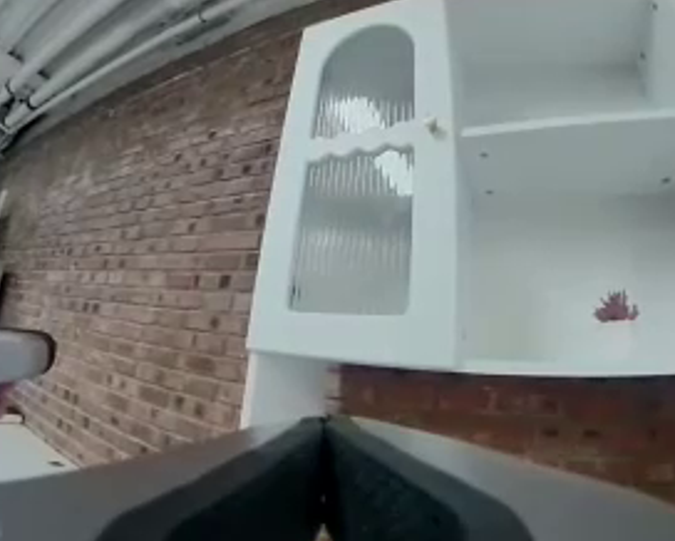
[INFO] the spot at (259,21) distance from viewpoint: 1370 mm
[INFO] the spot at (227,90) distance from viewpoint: 1306 mm
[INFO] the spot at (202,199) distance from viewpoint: 1178 mm
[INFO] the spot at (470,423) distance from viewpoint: 682 mm
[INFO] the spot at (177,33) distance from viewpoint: 1372 mm
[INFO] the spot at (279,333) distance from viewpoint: 529 mm
